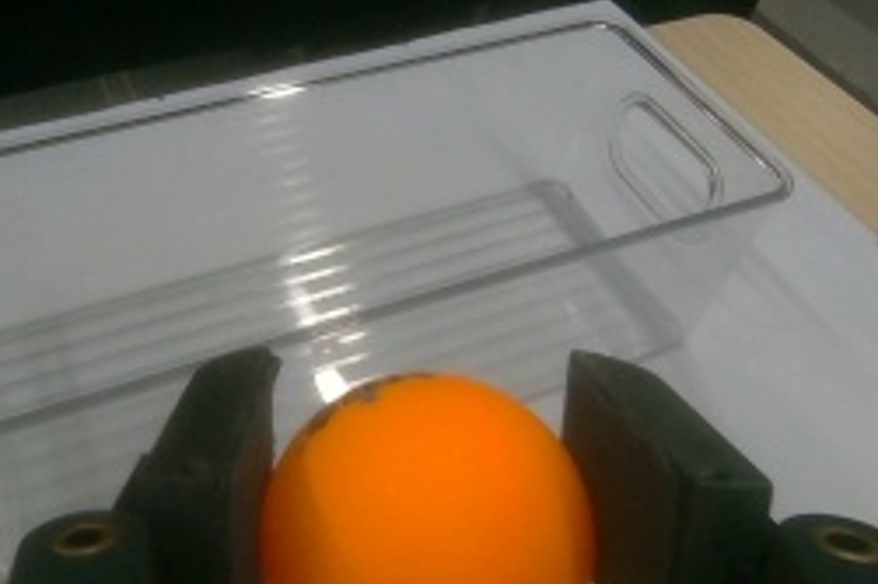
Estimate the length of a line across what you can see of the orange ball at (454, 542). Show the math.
True span ≈ 3.3 cm
Opposite edges: (264, 542), (592, 542)
Span in pixels = 592 − 264 = 328 px
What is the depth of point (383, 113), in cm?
26.1
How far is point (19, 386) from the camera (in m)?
0.255
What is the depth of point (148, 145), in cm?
23.4
